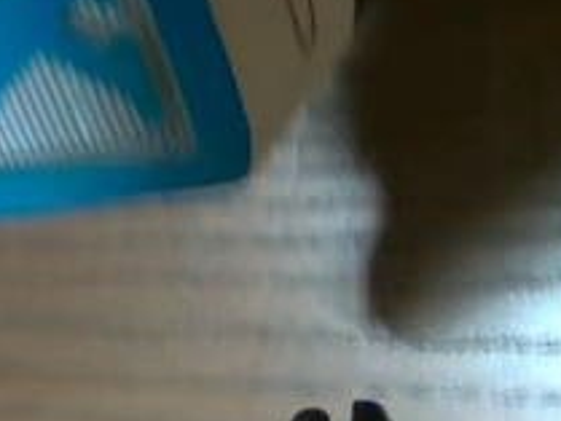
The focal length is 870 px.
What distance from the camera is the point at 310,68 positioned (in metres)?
0.07

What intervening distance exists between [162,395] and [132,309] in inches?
0.59

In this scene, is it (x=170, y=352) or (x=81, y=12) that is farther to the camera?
(x=170, y=352)

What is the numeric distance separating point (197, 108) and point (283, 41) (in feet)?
0.03

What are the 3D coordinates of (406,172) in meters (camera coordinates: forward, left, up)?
(0.094, -0.014, 0.004)

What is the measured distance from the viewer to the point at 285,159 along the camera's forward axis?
98mm

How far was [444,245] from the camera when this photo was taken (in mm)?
98

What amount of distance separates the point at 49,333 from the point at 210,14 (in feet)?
0.26

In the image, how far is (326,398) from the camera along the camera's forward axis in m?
0.12

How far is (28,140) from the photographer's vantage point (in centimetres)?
6.8

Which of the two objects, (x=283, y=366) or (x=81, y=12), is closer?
(x=81, y=12)

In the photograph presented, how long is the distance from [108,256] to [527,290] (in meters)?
0.05

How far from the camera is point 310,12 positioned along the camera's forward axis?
2.89 inches

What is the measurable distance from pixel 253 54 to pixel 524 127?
0.04m

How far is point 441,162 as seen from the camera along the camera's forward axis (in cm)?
9.2

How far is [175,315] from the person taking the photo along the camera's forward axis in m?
0.12

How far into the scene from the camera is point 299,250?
104 millimetres

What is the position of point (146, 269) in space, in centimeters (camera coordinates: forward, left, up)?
(11.4, 1.7, -0.7)

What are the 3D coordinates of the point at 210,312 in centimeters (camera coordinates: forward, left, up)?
(11.4, 0.9, -1.3)

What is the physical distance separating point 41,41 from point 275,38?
0.67 inches
